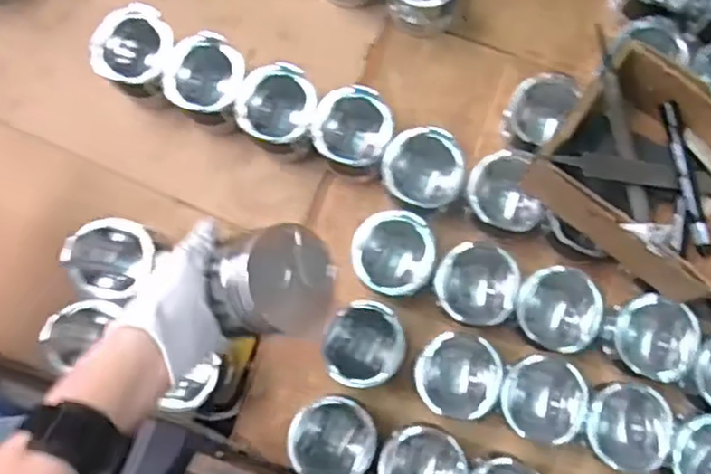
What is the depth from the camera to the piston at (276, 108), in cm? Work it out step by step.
Edge pixels: (276, 62), (277, 152)
Real span across the view: about 9.7 cm
Span in the image = sqrt((277 - 276)^2 + (152 - 62)^2) = 90 px
Focal length: about 700 px
Distance = focal length * real span / span in the image = 700 * 9.7 / 90 = 75.4 cm
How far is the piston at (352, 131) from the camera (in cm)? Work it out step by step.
Edge pixels: (354, 85), (354, 176)
Real span across the view: about 9.9 cm
Span in the image = 176 - 85 = 91 px
Distance = focal length * real span / span in the image = 700 * 9.9 / 91 = 76.2 cm
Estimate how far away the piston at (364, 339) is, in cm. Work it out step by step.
Edge pixels: (364, 300), (364, 389)
Real span across the view: about 9.0 cm
Span in the image = 389 - 300 = 89 px
Distance = focal length * real span / span in the image = 700 * 9.0 / 89 = 70.8 cm
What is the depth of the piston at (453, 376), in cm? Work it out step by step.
Edge pixels: (413, 376), (503, 376)
Real span across the view: about 9.2 cm
Span in the image = 503 - 413 = 90 px
Distance = focal length * real span / span in the image = 700 * 9.2 / 90 = 71.6 cm
